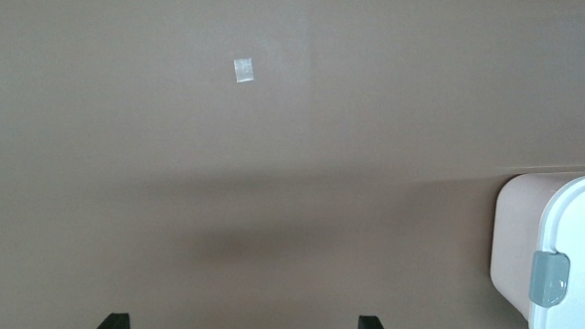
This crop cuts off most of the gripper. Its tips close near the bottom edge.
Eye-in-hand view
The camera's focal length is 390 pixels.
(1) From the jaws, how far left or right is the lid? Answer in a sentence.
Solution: The lateral offset of the lid from the gripper fingertips is 0.342 metres to the right.
